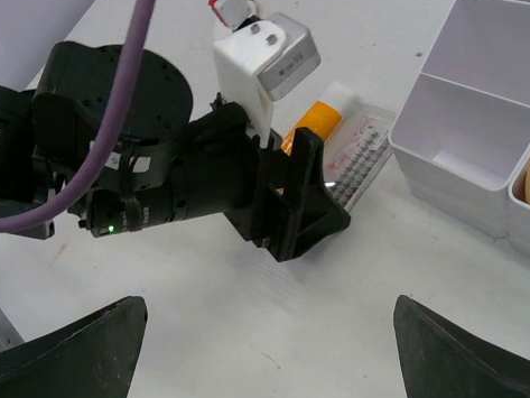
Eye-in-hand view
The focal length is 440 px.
The white four-compartment box at (515, 84) doesn't move. Which way, right or left, does the orange white-capped tube need to travel in the image to reach it? -> right
The orange white-capped tube is fixed. To meet it, should the white four-compartment box at (515, 84) go farther from the camera or closer to the camera? Reply with one of those two words. -> farther
